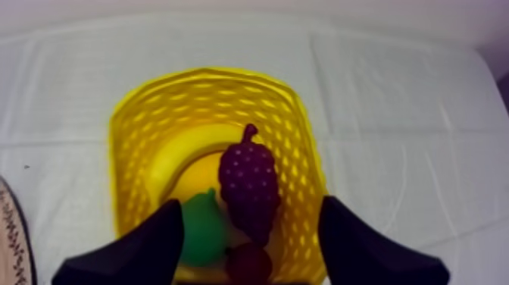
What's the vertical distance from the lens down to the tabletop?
The camera is at 0.328 meters.
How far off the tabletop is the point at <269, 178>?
Its height is 0.044 meters.
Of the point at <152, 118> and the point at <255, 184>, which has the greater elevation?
The point at <152, 118> is higher.
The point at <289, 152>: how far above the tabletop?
It's 0.051 meters up.
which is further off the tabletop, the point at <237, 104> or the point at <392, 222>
The point at <237, 104> is higher.
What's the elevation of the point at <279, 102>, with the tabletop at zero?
It's 0.076 meters up.
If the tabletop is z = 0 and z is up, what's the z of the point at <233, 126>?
Its height is 0.031 meters.
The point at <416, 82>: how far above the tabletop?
It's 0.000 meters up.
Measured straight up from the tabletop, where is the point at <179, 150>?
Its height is 0.039 meters.
